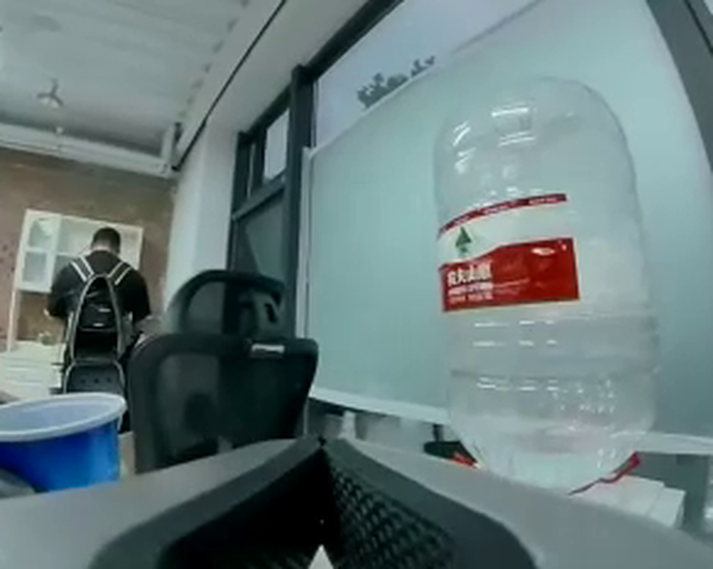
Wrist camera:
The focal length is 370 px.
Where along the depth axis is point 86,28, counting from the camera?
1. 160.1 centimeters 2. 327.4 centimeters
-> 1
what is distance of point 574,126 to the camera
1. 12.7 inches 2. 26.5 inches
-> 1
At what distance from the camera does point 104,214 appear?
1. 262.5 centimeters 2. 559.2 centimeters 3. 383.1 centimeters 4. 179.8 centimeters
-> 1
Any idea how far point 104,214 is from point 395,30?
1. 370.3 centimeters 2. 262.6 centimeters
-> 2
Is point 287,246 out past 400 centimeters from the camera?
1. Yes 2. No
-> 2
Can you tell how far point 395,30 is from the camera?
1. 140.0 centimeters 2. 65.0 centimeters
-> 1
